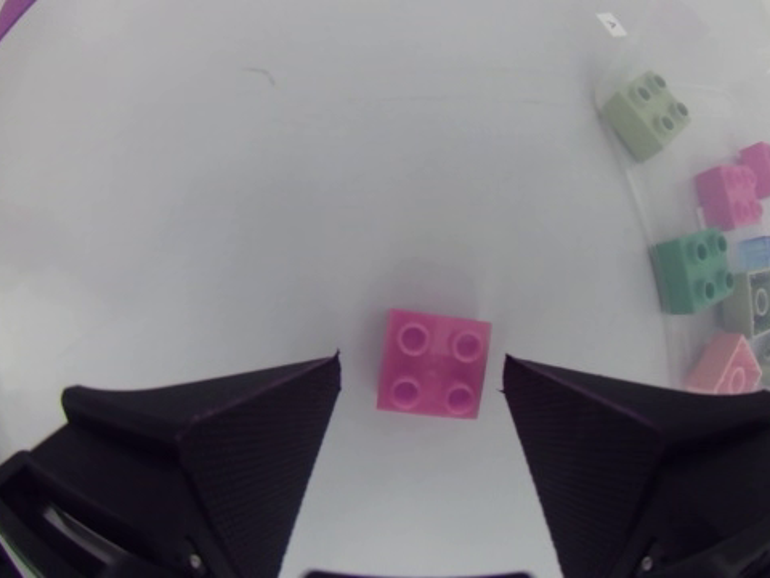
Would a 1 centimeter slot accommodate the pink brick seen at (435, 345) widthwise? no
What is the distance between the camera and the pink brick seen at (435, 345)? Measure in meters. 0.108 meters
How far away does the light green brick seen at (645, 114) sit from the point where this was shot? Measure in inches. 5.0 inches
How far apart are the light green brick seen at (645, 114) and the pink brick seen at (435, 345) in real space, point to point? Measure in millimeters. 131 millimeters
